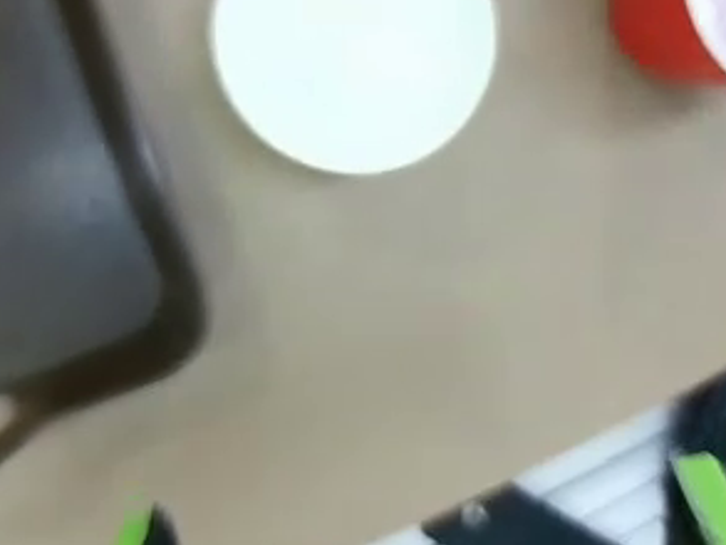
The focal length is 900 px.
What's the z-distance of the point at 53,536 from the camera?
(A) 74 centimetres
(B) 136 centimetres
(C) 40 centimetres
C
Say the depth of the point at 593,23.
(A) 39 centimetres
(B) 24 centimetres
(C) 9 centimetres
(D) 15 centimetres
A
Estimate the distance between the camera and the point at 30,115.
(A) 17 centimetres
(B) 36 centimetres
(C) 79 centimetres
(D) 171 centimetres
B
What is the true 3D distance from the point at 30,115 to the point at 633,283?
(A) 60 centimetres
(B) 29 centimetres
B
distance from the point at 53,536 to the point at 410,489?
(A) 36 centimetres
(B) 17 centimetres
B
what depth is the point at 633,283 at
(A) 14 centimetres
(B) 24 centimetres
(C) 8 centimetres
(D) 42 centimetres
D
